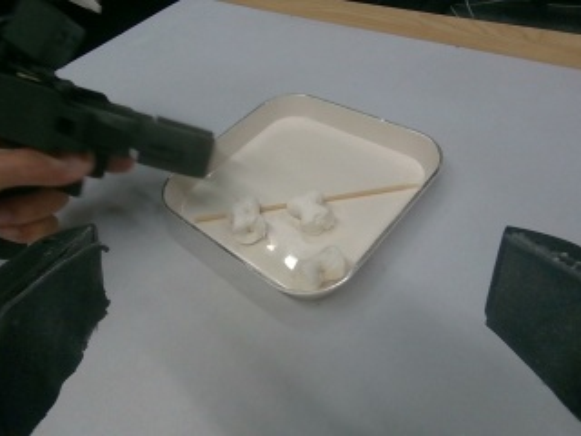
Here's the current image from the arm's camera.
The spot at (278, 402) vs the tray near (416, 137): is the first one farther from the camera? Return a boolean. false
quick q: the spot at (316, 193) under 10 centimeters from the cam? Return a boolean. false
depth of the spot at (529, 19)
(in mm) It's about 1573 millimeters away.
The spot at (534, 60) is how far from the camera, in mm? Roughly 378 millimeters.
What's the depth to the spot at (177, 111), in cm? Approximately 36.7 centimeters.
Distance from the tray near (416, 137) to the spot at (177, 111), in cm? Somewhere around 21.8 centimeters.
